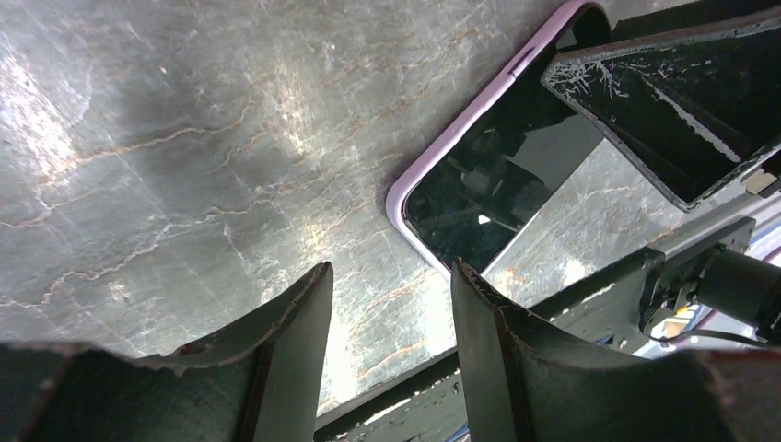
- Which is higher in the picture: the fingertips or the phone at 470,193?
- The phone at 470,193
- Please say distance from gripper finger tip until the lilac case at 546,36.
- 13.8 cm
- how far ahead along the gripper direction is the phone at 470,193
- 5.8 cm
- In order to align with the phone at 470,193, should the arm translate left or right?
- Right
